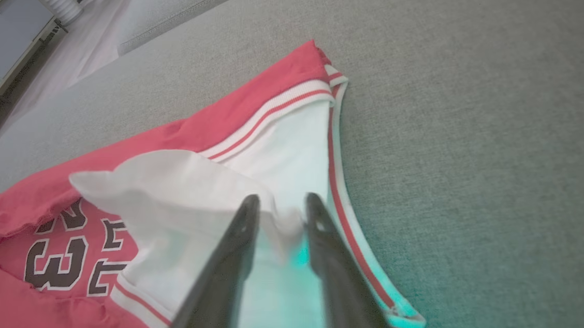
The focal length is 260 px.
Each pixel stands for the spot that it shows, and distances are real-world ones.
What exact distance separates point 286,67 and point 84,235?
20.1 cm

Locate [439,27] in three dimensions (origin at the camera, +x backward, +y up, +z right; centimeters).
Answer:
(-17.9, 9.1, 9.8)

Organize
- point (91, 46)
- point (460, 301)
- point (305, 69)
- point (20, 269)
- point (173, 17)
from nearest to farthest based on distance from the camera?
point (460, 301)
point (305, 69)
point (20, 269)
point (173, 17)
point (91, 46)

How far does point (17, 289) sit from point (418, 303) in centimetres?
29.1

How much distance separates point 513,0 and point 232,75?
0.205 m

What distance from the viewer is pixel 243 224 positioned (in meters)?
0.084

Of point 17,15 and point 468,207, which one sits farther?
point 17,15

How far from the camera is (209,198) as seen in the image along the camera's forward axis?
12.2 cm

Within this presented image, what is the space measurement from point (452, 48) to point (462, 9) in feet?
0.133

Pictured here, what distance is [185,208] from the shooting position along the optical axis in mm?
123

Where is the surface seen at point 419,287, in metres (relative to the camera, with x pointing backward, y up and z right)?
(-0.113, -0.056, 0.057)

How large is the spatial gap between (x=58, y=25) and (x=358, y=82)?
352.1cm

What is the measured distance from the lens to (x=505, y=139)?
13.0 centimetres

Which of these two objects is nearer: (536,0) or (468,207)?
(468,207)

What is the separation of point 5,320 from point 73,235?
0.084 meters

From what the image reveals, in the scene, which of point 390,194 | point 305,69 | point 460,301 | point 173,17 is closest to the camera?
point 460,301

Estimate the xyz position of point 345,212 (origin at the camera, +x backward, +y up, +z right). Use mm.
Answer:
(-126, -24, 26)

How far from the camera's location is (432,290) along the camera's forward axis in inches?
4.37

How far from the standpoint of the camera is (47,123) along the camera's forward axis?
1.113 feet

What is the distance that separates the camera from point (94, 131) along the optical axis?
0.264 metres

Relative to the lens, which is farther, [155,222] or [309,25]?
[309,25]

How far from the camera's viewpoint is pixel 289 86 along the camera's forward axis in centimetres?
15.2

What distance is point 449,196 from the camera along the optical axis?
0.413ft
